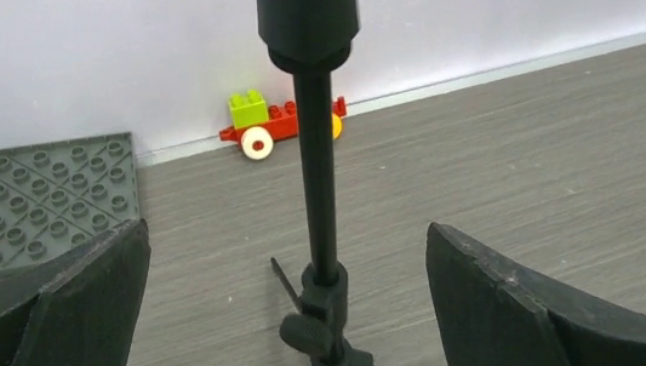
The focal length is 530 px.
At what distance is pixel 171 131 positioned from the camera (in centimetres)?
49.3

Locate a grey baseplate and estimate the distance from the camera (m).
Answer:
(56, 199), 0.428 m

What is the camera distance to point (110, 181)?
445 millimetres

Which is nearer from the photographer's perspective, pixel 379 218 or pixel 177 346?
pixel 177 346

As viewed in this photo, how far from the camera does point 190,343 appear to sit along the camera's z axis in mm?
363

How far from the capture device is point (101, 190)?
0.438m

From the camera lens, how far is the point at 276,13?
0.121 meters

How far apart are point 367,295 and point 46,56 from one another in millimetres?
312

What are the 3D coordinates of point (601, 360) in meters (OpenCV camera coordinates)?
(0.035, 0.023, 0.069)

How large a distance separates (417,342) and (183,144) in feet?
0.913

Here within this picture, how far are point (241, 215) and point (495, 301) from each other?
34.6 cm

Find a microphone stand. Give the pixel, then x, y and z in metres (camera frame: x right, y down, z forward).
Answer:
(321, 242), at (-0.001, 0.022, 0.193)

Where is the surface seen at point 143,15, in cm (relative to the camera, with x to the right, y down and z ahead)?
(-14.2, -13.3, 40.4)

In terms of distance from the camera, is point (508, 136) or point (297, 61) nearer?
point (297, 61)

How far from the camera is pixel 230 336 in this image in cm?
36.6

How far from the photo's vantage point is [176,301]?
1.262 feet

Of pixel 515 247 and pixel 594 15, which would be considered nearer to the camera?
pixel 515 247

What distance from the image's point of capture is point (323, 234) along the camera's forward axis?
18.9cm

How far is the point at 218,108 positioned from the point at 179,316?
0.202 meters
